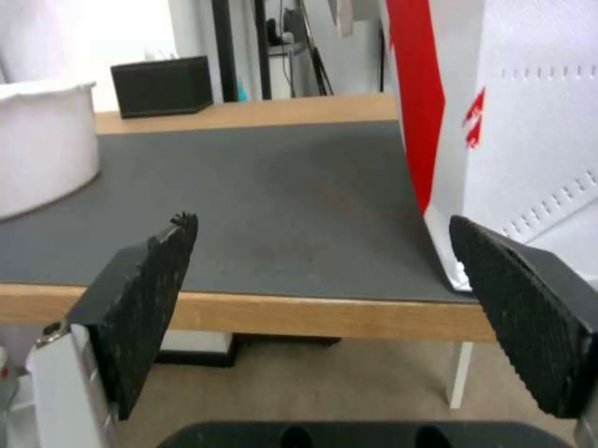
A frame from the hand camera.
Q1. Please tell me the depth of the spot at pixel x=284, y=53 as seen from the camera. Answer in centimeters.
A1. 194.5 cm

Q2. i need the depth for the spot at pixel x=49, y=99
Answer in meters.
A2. 0.321 m

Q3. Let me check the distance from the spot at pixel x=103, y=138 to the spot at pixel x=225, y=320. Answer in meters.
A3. 0.558 m

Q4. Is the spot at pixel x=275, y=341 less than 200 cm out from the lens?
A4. yes

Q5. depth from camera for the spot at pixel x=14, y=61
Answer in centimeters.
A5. 87.9 cm

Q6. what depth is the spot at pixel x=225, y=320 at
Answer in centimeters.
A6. 23.2 cm

